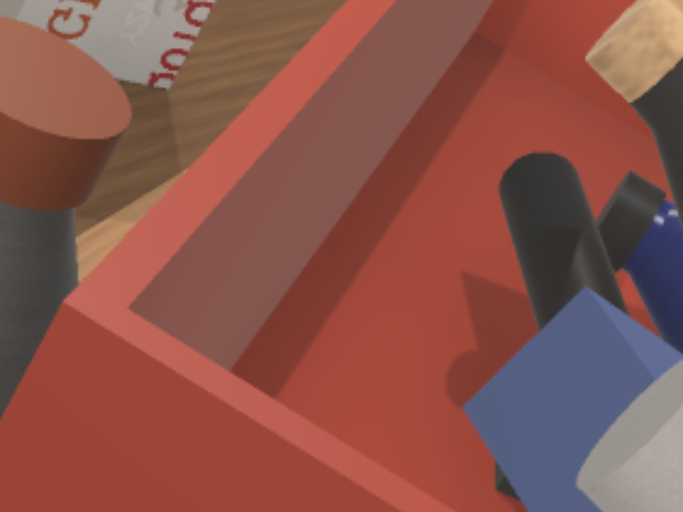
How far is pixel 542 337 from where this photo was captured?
1.506 ft

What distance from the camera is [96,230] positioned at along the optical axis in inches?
23.88

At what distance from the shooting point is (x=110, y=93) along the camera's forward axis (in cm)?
32.4

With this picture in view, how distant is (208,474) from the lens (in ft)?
0.828

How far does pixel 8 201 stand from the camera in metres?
0.312

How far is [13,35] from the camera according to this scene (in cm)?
32.4
